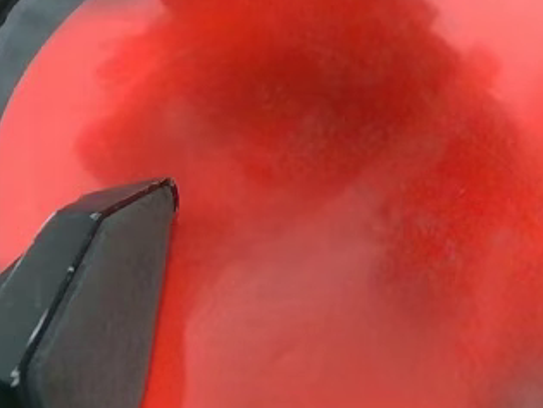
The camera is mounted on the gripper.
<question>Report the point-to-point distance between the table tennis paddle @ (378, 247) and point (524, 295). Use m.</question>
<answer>0.024 meters</answer>
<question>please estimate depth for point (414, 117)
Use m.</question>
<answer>0.123 meters</answer>
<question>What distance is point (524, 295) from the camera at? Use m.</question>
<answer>0.100 meters</answer>
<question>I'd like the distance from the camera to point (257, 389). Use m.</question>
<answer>0.093 meters</answer>
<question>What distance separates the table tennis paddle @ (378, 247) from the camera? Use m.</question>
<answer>0.107 meters</answer>
